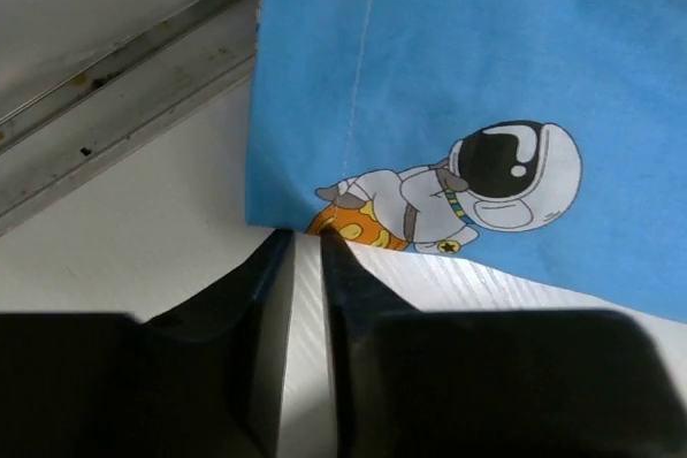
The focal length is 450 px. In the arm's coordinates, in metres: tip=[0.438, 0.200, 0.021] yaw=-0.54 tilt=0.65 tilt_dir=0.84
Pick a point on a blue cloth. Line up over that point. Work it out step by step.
Blue cloth: at (471, 73)
Where the gripper would land: (304, 237)
Error right in the image ≈ 0.041 m
Error up in the image ≈ 0.052 m
Image right, in the arm's axes = (cos(yaw), sin(yaw)) = (cos(-0.54), sin(-0.54)) = (0.858, -0.514)
Image up, in the arm's axes = (-sin(yaw), cos(yaw)) = (0.514, 0.858)
Move = error right × image right + error up × image up = 0.041 × (0.858, -0.514) + 0.052 × (0.514, 0.858) = (0.062, 0.024) m
Target = tip + move = (0.438, 0.200) + (0.062, 0.024) = (0.500, 0.224) m
Length of the move = √(0.062² + 0.024²) = 0.066 m
Lined up already (within 0.02 m)? 0.066 ≥ 0.02, so no
